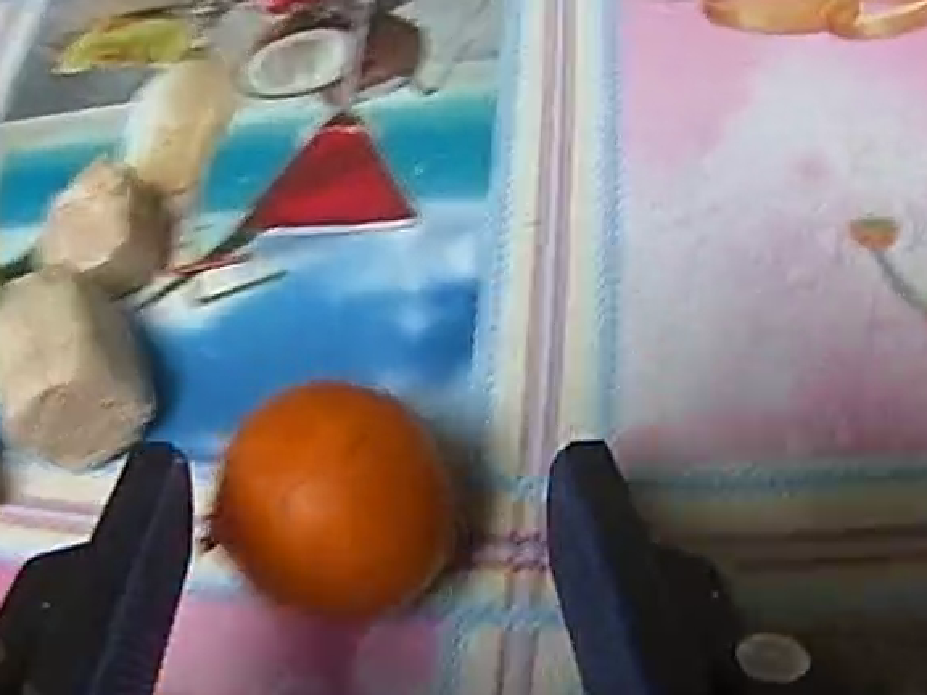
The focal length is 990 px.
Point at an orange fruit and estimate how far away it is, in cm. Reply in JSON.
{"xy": [335, 502], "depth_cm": 11.7}
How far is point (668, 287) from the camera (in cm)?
15.3
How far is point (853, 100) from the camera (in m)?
0.162
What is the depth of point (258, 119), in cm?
20.2
